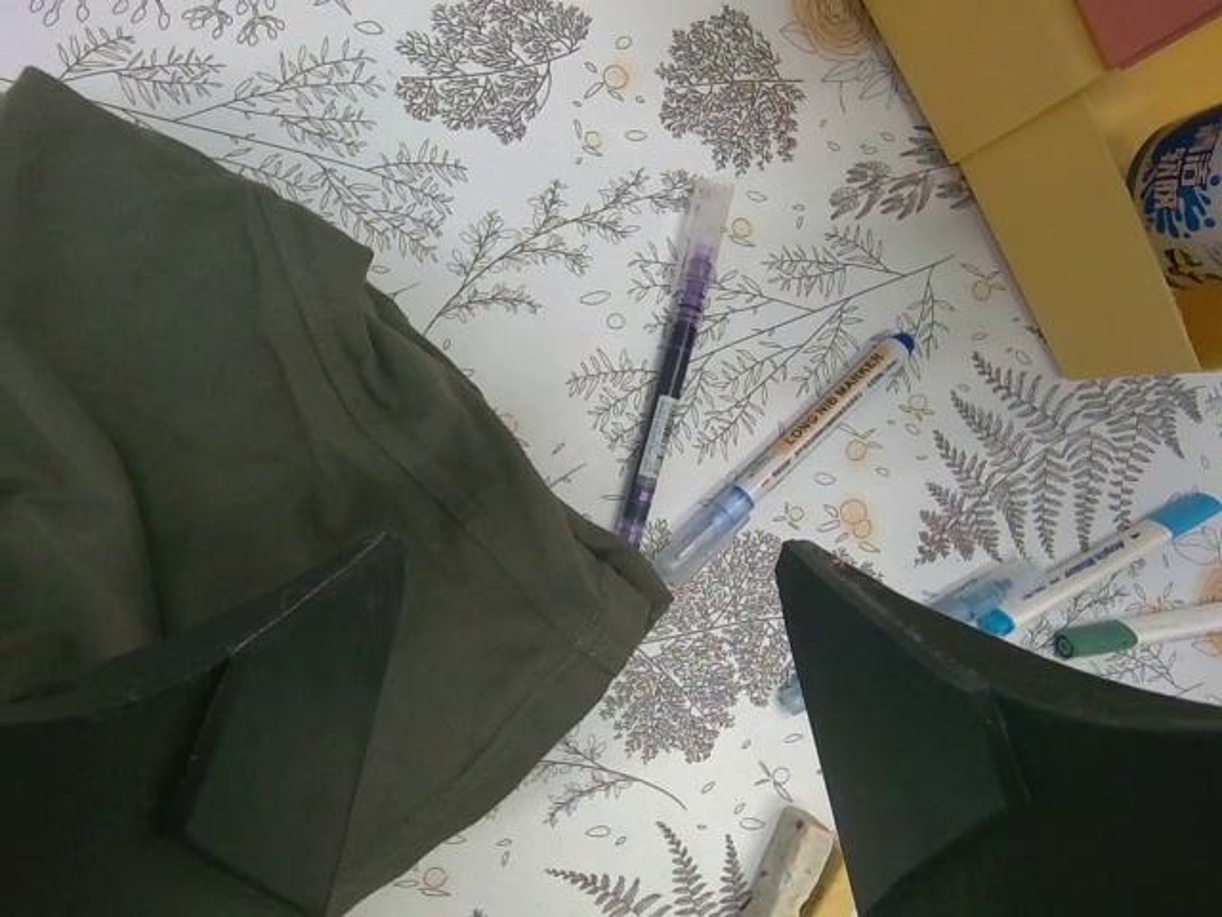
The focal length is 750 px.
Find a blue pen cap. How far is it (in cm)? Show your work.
Location: (711, 530)
Edges: (661, 577), (745, 494)
Span in pixels = √((745 − 661)² + (577 − 494)²) = 118 px
Actual span ≈ 4.3 cm
Depth = focal length × actual span ÷ span in pixels = 750 × 4.3 ÷ 118 = 27.3 cm
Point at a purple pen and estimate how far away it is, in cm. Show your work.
Location: (711, 199)
Edges: (634, 545), (716, 180)
Span in pixels = √((716 − 634)² + (545 − 180)²) = 374 px
Actual span ≈ 13.7 cm
Depth = focal length × actual span ÷ span in pixels = 750 × 13.7 ÷ 374 = 27.5 cm
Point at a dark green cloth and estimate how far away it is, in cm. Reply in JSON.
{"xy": [226, 411], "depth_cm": 21.9}
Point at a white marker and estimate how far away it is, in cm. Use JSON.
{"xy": [1190, 511], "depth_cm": 31.7}
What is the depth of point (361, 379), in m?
0.21
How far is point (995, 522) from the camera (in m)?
0.31
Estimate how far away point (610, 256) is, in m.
0.27
